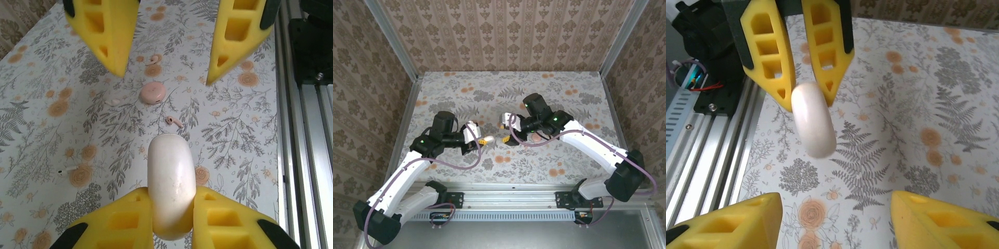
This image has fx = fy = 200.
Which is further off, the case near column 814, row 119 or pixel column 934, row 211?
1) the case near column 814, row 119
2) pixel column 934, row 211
1

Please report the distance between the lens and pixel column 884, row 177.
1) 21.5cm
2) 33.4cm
2

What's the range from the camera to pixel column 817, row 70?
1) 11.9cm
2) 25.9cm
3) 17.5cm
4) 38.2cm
1

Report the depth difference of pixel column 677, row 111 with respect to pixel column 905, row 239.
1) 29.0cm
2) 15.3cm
1

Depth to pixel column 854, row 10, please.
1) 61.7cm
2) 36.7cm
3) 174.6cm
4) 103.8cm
1

